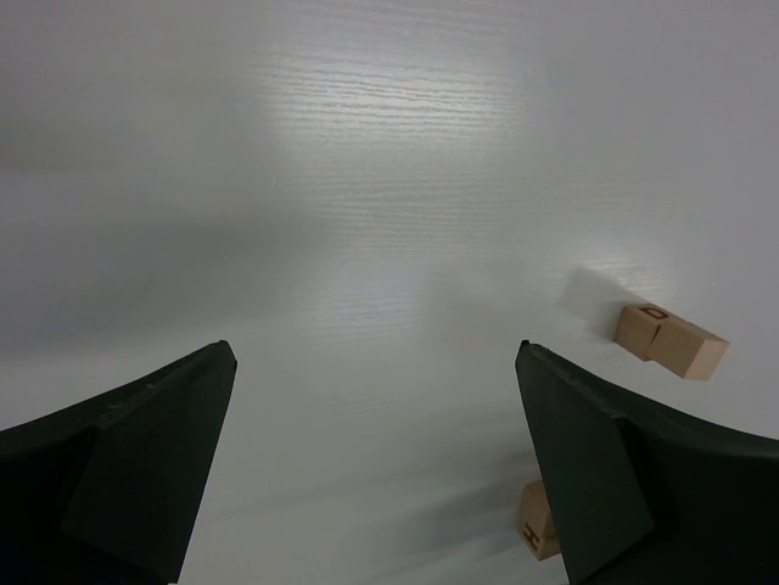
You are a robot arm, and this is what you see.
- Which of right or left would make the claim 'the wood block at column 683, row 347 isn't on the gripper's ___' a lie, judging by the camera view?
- Right.
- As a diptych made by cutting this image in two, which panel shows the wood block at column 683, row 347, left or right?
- Right.
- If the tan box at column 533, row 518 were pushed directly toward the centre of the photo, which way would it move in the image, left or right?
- Left.
